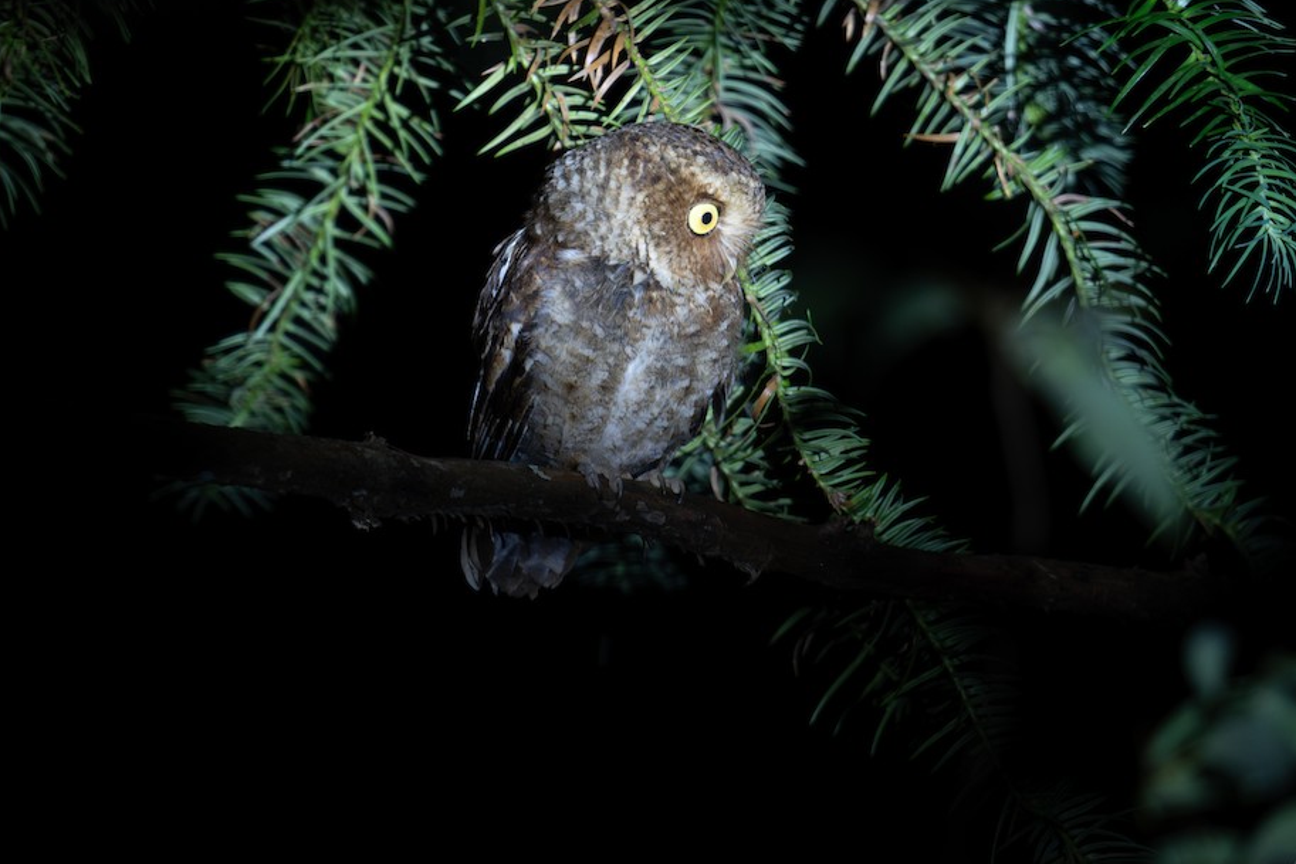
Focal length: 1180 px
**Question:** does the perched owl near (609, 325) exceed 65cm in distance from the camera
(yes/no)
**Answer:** no

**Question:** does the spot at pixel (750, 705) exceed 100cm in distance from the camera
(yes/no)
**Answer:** no

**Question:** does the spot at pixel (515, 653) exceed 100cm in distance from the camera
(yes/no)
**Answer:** no

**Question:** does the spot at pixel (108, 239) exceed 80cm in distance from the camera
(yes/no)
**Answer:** no

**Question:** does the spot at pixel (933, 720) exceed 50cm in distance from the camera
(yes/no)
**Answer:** no

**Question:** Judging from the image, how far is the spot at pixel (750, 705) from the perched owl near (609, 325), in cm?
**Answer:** 20.2cm

